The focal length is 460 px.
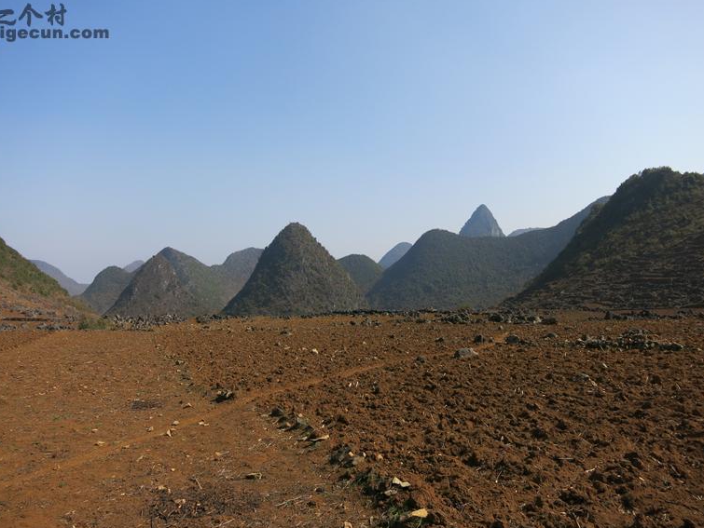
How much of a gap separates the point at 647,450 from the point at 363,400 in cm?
540

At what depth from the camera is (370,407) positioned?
989 cm

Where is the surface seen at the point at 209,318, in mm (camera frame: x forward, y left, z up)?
(36873, 11519, -4451)

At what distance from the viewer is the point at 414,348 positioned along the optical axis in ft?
56.3

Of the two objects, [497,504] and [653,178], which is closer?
[497,504]

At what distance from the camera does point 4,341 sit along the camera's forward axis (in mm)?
20699

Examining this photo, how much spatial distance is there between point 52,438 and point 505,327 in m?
19.4

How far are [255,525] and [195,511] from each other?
940 mm

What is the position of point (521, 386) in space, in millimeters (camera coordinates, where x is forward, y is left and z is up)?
(10570, -3868, -2813)

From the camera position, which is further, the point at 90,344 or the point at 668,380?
the point at 90,344

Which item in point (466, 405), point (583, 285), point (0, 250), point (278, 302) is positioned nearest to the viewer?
point (466, 405)

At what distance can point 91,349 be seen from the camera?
64.8 ft

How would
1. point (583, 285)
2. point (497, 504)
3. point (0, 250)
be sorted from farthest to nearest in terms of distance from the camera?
point (0, 250) > point (583, 285) > point (497, 504)

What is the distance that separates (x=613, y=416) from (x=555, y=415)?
98 cm

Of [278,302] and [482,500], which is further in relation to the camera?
[278,302]

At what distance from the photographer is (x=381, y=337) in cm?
2076

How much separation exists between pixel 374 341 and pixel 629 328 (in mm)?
10701

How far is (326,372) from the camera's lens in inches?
542

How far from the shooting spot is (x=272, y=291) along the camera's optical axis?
206ft

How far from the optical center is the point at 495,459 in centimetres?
681

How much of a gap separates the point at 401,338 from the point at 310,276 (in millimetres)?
46362

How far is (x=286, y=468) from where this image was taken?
724 centimetres

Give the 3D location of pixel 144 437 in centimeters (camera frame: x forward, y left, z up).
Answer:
(901, 410, -342)
